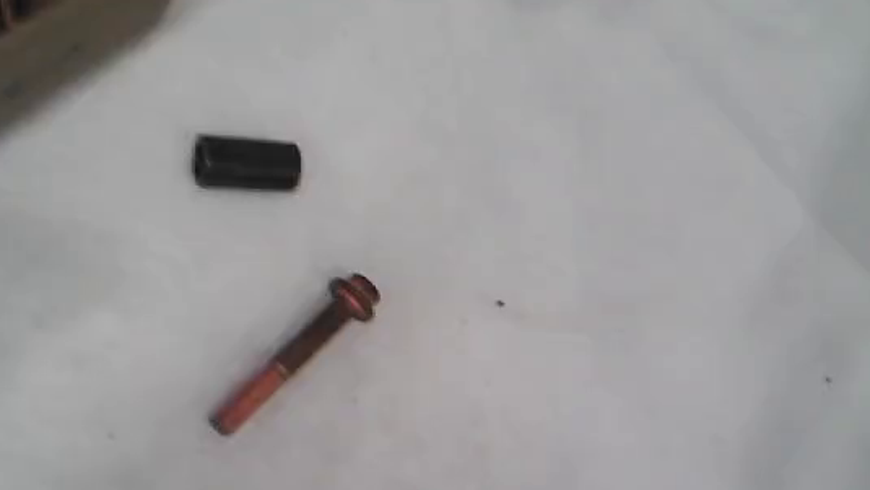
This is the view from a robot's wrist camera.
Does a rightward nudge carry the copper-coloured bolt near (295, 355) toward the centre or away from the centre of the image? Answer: toward the centre
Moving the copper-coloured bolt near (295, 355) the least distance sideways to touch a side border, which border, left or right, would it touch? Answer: left
